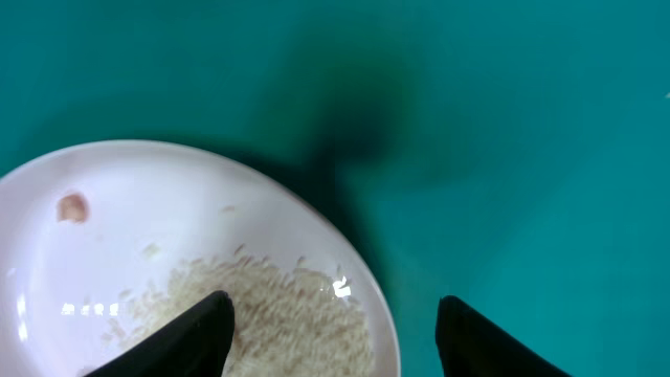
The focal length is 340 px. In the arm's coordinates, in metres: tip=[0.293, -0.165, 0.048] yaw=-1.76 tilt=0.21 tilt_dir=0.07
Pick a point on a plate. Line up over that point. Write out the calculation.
Plate: at (178, 202)
Where the gripper would land: (338, 247)
Gap right in the picture ≈ -0.066 m
Gap up in the picture ≈ 0.015 m
Picture right, in the arm's axes = (cos(yaw), sin(yaw)) = (cos(-1.76), sin(-1.76)) = (-0.188, -0.982)
Picture up, in the arm's axes = (-sin(yaw), cos(yaw)) = (0.982, -0.188)
Move = gap right * picture right + gap up * picture up = -0.066 * (-0.188, -0.982) + 0.015 * (0.982, -0.188) = (0.027, 0.062) m
Target = tip + move = (0.293, -0.165) + (0.027, 0.062) = (0.320, -0.103) m
Distance to move = sqrt(0.027^2 + 0.062^2) = 0.068 m
Lined up to begin with (within 0.02 m)? 0.068 >= 0.02, so no
